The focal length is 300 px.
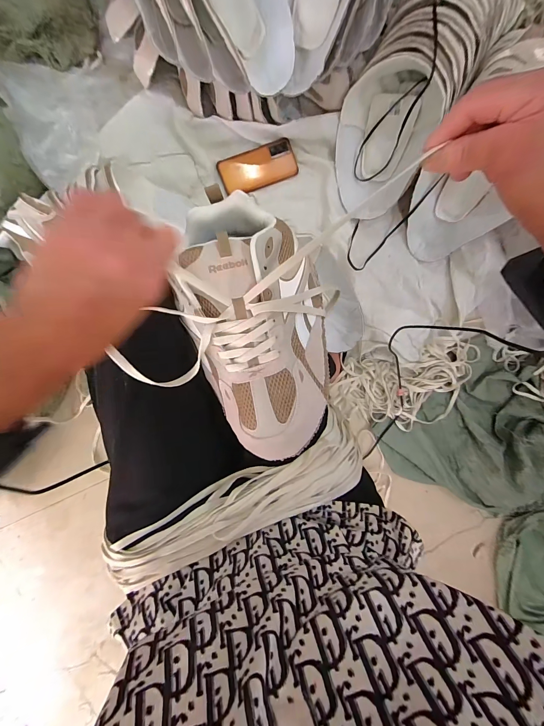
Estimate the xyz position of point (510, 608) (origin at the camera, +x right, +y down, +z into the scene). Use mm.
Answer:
(613, 630, 771)

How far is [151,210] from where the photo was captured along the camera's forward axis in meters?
0.62

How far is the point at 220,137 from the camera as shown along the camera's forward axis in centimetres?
61.5

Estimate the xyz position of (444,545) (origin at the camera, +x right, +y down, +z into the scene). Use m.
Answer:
(0.469, 0.495, 0.815)

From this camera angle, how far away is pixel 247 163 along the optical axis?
2.097 ft

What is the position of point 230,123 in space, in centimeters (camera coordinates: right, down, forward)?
(-8.3, -48.0, 60.2)

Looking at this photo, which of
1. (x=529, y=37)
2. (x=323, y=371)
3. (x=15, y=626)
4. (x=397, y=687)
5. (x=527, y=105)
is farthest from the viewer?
(x=15, y=626)

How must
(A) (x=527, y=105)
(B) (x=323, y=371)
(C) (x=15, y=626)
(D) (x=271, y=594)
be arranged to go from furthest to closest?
(C) (x=15, y=626) → (B) (x=323, y=371) → (D) (x=271, y=594) → (A) (x=527, y=105)

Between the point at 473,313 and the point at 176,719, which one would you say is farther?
the point at 473,313

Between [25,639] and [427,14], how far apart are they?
1508 mm

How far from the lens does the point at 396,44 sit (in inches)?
20.17

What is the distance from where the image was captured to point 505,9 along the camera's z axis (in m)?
0.53

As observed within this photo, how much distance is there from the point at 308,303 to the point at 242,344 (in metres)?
0.09

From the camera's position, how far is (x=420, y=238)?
681mm

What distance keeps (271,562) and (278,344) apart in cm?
21.4

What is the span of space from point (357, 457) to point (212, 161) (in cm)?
64.2

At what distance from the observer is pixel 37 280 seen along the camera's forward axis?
163 millimetres

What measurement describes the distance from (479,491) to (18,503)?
108.8 centimetres

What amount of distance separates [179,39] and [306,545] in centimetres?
78.0

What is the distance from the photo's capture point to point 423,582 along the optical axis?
0.22 m

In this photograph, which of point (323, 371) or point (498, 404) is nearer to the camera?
point (323, 371)

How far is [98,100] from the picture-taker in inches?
23.73

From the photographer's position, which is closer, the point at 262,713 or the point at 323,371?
the point at 262,713
